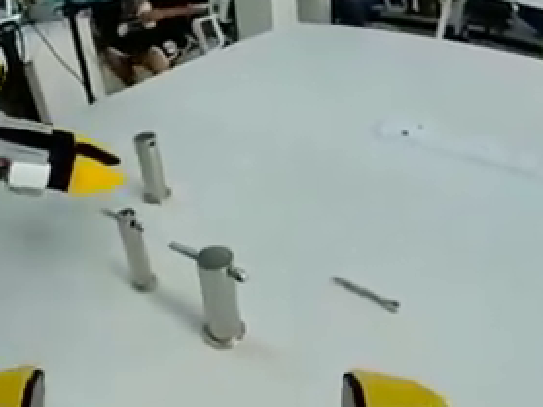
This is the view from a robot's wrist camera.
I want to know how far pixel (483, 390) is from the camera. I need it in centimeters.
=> Looks like 20.2 cm.
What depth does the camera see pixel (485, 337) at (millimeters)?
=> Roughly 233 mm.
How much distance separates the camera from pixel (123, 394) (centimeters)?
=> It's 20.8 cm away.
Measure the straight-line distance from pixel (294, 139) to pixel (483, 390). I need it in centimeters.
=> About 34.1 cm.
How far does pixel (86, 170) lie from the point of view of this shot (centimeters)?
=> That's 29.9 cm.
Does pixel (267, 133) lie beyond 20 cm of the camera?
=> Yes.
